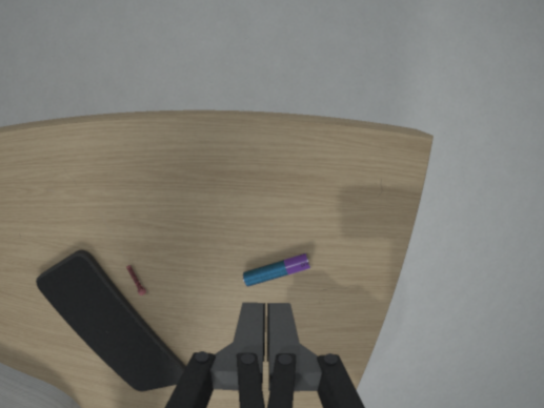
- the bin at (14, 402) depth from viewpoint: 22.5 centimetres
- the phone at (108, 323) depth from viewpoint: 21.8 centimetres
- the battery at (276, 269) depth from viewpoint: 19.8 centimetres
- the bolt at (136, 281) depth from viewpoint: 20.6 centimetres
